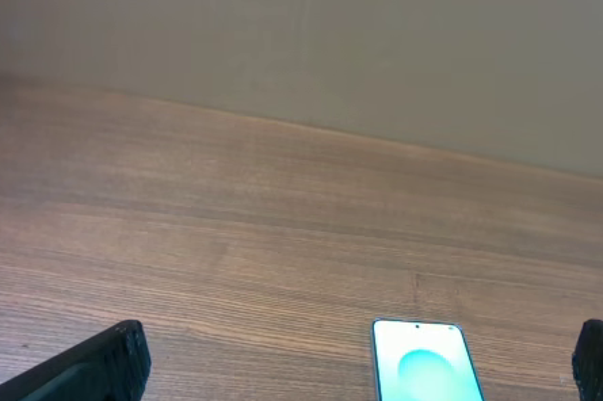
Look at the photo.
The gripper should point straight at the phone. How far must it move in each in-plane direction? Give it in millimeters. Answer in JSON. Positive means right and down. Answer: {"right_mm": 41, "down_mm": 172}
Tell me the along-axis distance from the gripper's tips to the phone. Give it in millimeters. Answer in JSON. Answer: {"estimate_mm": 126}
